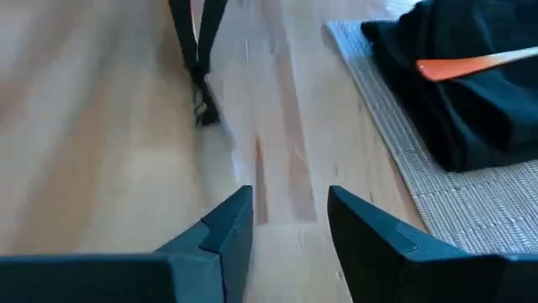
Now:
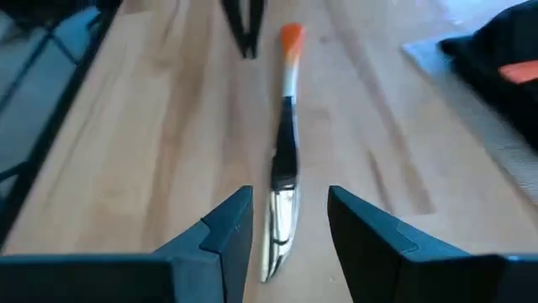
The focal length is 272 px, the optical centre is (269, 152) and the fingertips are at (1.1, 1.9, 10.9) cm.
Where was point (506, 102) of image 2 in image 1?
[417, 99]
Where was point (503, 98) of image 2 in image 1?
[415, 94]
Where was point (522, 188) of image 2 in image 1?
[414, 198]
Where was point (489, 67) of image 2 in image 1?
[407, 59]
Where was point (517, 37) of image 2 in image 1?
[438, 30]
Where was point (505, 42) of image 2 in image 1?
[426, 33]
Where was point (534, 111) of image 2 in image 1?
[439, 113]
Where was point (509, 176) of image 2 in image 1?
[404, 183]
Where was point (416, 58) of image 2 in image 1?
[335, 36]
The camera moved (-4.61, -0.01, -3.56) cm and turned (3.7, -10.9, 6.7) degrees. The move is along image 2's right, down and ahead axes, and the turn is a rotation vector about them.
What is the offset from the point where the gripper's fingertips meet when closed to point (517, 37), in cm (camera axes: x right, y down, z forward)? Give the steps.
Match in image 1: (438, 30)
Lens distortion: small
Corrected for the turn = (438, 30) rotated by (-3.7, 10.9, -6.7) degrees = (496, 11)
Parallax in y = 11 − 37 = -26 px
Pixels from centre = 11 − 152 = -141 px
Depth = (focal length × move down − pixels from centre × move ahead) / parallax = (272 × (-0.01) − (-141) × (-3.56)) / (-26) = (-2.72 − 501.96) / (-26) = -504.68 / (-26) = 19.4 cm
Right of the camera ≈ 17.9 cm
Down from the camera ≈ -8.3 cm
Offset = (right, down, depth) − fingertips = (17.9, -8.3, 19.4) − (1.1, 1.9, 10.9) = (16.8, -10.2, 8.5) cm
Would closing now pinch that exact spot? no
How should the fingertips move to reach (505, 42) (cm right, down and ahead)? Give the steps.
Match in image 1: (426, 33)
Lens distortion: small
Corrected for the turn = (426, 33) rotated by (-3.7, 10.9, -6.7) degrees = (481, 17)
Parallax in y = 17 − 42 = -25 px
Pixels from centre = 17 − 152 = -135 px
Depth = (focal length × move down − pixels from centre × move ahead) / parallax = (272 × (-0.01) − (-135) × (-3.56)) / (-25) = (-2.72 − 480.6) / (-25) = -483.32 / (-25) = 19.3 cm
Right of the camera ≈ 16.9 cm
Down from the camera ≈ -7.9 cm
Offset = (right, down, depth) − fingertips = (16.9, -7.9, 19.3) − (1.1, 1.9, 10.9) = (15.8, -9.8, 8.4) cm
Would closing now pinch that exact spot? no
